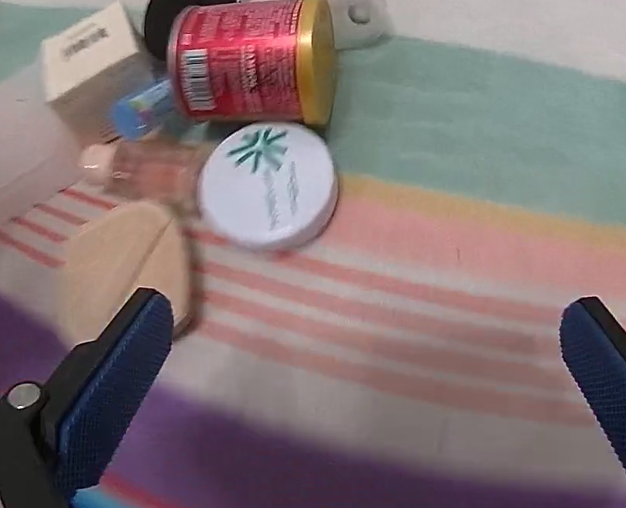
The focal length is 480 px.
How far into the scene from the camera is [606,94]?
193 mm

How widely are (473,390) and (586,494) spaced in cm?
6.4

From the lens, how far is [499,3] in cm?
22.2

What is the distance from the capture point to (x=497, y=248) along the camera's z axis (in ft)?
0.59

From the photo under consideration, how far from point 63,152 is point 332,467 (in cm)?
19.5

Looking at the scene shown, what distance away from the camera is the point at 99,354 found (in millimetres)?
90

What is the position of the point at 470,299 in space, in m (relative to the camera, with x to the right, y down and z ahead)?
(0.059, 0.019, 0.175)

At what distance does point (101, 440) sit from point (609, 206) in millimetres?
199

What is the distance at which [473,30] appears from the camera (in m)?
0.22

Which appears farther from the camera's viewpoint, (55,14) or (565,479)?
(55,14)

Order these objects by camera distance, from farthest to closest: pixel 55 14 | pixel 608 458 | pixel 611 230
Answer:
pixel 55 14, pixel 611 230, pixel 608 458

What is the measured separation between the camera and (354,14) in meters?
0.20

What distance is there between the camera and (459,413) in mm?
162

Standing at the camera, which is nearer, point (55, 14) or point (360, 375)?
point (360, 375)

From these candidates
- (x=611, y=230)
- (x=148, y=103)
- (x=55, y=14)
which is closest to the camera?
(x=611, y=230)

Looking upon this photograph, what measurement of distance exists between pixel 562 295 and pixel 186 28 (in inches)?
7.26

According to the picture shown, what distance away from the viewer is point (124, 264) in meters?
0.20

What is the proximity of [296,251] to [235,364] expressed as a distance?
0.169 feet

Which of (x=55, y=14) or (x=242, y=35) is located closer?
(x=242, y=35)

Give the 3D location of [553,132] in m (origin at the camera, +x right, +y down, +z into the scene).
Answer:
(0.109, -0.052, 0.192)

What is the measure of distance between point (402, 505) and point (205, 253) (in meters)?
0.13

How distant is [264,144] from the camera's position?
190mm

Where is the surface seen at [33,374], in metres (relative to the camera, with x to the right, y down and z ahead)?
(-0.130, 0.062, 0.191)
